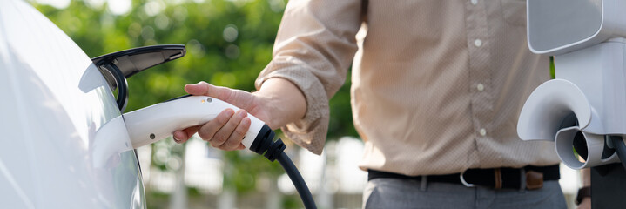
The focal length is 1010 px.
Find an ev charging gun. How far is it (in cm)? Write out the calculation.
Pixel: (179, 119)
Endpoints: (125, 123), (261, 121)
Span in pixels = sqrt((261 - 125)**2 + (123 - 121)**2) = 136 px
Real span ~ 17.6 cm
Distance = focal length * real span / span in pixels = 1010 * 17.6 / 136 = 130.7 cm
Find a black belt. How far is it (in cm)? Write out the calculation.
Pixel: (488, 177)
Endpoints: (367, 177), (559, 177)
Span in pixels = 559 - 367 = 192 px
Real span ~ 31.8 cm
Distance = focal length * real span / span in pixels = 1010 * 31.8 / 192 = 167.3 cm
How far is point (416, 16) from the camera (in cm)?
169.4
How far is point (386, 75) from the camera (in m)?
1.724
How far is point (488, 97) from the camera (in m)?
1.676
